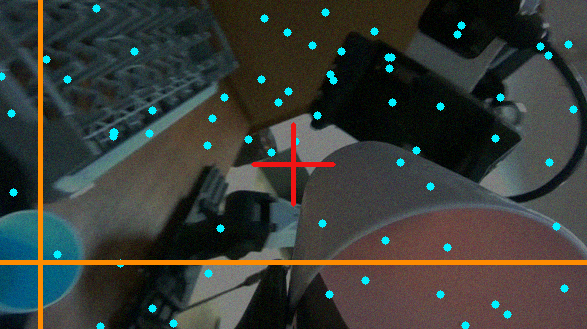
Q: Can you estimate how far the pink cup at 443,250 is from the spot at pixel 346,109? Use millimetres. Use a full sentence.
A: The vector from the spot at pixel 346,109 to the pink cup at 443,250 has a length of 143 mm.
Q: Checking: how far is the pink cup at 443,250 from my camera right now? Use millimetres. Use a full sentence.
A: From the lens, the pink cup at 443,250 is about 115 mm away.
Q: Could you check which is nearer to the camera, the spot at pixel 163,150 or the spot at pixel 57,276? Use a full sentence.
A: Comparing the spot at pixel 163,150 with the spot at pixel 57,276, the nearer to the camera is the spot at pixel 57,276.
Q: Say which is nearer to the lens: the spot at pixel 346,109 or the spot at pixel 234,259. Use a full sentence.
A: From the camera's viewpoint, the closer of the spot at pixel 346,109 and the spot at pixel 234,259 is the spot at pixel 346,109.
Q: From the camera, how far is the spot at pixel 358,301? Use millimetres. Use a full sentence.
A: The estimated depth of the spot at pixel 358,301 from the camera is 117 mm.
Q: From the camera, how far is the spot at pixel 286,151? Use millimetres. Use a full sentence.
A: The spot at pixel 286,151 is at a depth of 2588 mm.
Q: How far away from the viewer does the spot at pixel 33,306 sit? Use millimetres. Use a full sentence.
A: The estimated depth of the spot at pixel 33,306 from the camera is 261 mm.
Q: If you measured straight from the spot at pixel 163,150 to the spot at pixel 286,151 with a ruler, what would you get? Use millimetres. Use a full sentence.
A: As the crow flies, the spot at pixel 163,150 to the spot at pixel 286,151 is 2030 mm.
